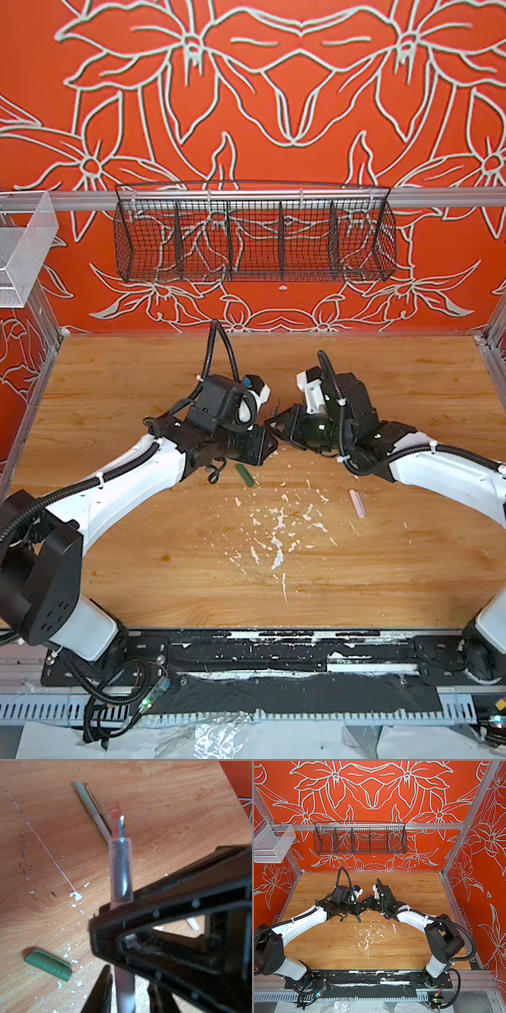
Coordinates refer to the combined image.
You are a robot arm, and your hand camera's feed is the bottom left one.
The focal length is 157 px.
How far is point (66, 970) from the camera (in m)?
0.196
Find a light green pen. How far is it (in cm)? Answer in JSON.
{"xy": [87, 797], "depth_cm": 26.1}
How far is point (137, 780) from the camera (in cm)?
32.9
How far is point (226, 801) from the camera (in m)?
0.451
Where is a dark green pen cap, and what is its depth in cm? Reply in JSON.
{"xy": [48, 965], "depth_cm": 18.9}
